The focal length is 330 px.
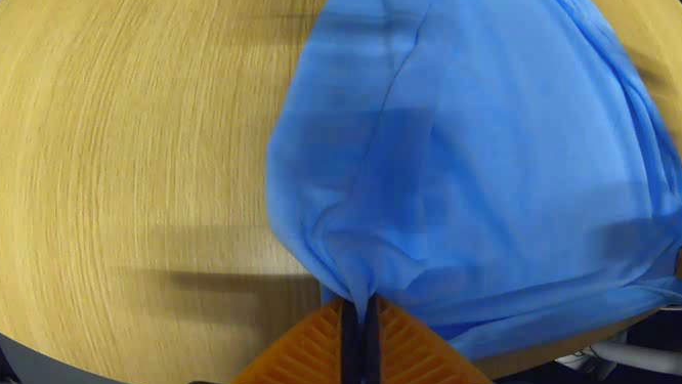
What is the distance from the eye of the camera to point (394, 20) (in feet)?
0.585

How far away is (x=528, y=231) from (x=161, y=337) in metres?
0.222

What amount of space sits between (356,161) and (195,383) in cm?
13.2

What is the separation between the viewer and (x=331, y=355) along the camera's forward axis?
10.2cm

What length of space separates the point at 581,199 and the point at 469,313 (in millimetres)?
112

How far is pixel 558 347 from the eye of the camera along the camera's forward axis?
0.545 ft

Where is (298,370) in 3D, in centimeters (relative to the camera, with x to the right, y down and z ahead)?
(-1.5, 6.7, 9.3)

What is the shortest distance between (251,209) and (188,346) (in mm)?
97

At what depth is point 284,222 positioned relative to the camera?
0.155 metres

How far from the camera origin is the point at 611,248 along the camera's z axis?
0.168 metres

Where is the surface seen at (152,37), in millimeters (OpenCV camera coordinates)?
(-130, -115, 171)

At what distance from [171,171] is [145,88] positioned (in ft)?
0.213

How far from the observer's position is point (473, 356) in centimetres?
15.5

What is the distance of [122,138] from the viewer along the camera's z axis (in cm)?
16.1

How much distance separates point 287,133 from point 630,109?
0.267 meters

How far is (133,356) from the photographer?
14.5cm

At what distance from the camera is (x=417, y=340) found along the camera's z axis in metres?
0.109

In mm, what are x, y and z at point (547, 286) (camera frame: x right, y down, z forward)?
(124, 67, 163)
